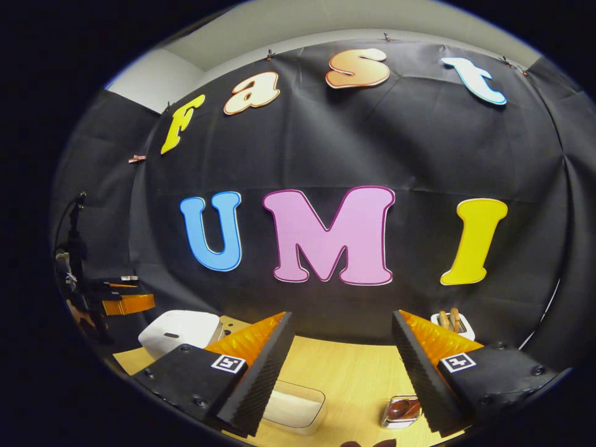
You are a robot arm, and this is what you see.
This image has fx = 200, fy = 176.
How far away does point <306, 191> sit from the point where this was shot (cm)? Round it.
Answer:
About 53 cm.
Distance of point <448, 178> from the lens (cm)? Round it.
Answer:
About 39 cm.
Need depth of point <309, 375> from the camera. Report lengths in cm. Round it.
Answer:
About 45 cm.
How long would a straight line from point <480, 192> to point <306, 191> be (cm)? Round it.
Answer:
About 48 cm.
